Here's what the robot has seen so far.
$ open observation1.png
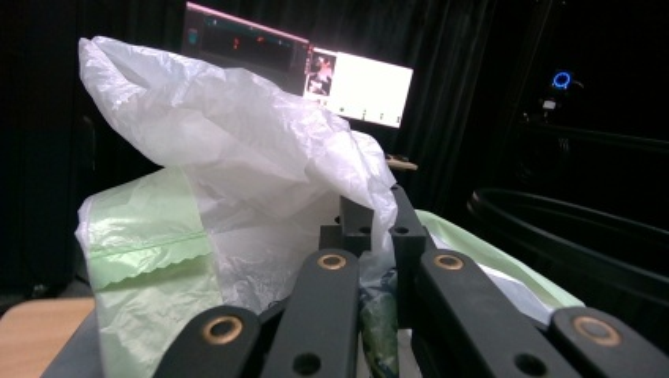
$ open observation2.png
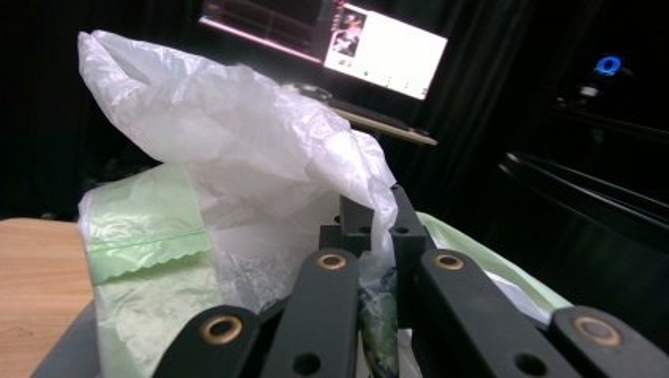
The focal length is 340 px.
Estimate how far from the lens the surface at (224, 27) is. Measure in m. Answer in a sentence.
The surface at (224, 27) is at a depth of 1.56 m.
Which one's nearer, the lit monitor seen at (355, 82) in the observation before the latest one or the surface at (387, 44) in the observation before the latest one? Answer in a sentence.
From the camera's viewpoint, the closer of the lit monitor seen at (355, 82) in the observation before the latest one and the surface at (387, 44) in the observation before the latest one is the lit monitor seen at (355, 82) in the observation before the latest one.
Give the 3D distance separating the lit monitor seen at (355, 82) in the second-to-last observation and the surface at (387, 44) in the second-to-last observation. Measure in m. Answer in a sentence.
The distance from the lit monitor seen at (355, 82) in the second-to-last observation to the surface at (387, 44) in the second-to-last observation is 0.51 m.
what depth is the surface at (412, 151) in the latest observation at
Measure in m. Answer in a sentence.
The estimated depth of the surface at (412, 151) in the latest observation from the camera is 2.39 m.
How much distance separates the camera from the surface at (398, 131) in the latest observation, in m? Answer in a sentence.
From the lens, the surface at (398, 131) in the latest observation is about 1.64 m away.
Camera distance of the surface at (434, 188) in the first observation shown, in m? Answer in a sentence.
Relative to the camera, the surface at (434, 188) in the first observation shown sits at a depth of 2.63 m.
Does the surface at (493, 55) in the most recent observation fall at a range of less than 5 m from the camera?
Yes
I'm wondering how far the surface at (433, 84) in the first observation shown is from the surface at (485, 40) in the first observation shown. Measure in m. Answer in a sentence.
The surface at (485, 40) in the first observation shown and the surface at (433, 84) in the first observation shown sit about 0.98 m from each other.
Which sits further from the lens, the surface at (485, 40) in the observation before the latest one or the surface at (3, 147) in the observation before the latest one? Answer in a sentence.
Looking at the surface at (3, 147) in the observation before the latest one and the surface at (485, 40) in the observation before the latest one, the one further back is the surface at (485, 40) in the observation before the latest one.
